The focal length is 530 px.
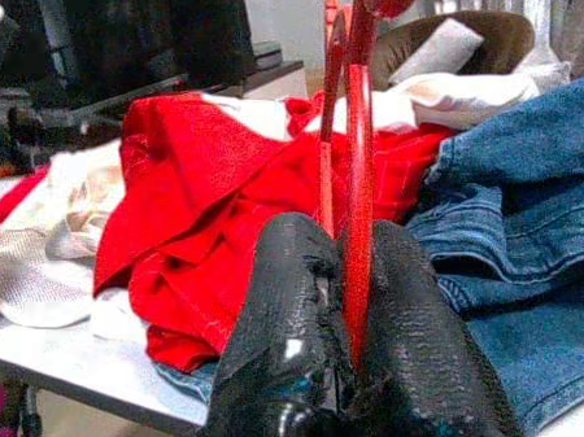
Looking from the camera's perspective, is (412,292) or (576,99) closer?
(412,292)

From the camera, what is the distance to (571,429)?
0.780 feet

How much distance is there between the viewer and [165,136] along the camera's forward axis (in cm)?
36.5

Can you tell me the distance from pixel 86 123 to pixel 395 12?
1.193ft

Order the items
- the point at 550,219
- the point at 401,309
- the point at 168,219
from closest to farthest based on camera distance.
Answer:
the point at 401,309, the point at 550,219, the point at 168,219

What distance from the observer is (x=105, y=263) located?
0.376m

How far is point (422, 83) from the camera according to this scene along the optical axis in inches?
13.20

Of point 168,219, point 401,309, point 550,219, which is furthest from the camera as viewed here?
point 168,219

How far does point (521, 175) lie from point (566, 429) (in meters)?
0.133

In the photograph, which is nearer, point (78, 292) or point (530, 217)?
point (530, 217)

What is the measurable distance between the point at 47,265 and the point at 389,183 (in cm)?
28.5

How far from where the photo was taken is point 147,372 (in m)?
0.320

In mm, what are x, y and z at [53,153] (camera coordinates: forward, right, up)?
(381, -175, 48)

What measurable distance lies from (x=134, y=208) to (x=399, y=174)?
191mm

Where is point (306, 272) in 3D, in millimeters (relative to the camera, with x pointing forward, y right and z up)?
(70, 2, -7)

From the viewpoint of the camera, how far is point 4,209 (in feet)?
1.648

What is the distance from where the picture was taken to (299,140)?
0.328 meters

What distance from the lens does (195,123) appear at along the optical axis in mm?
353

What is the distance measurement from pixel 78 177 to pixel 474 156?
36.0cm

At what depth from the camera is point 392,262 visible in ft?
0.242

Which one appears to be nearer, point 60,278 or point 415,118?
point 415,118

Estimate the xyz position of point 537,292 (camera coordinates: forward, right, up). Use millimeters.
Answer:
(290, 136, -41)

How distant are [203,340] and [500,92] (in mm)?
247
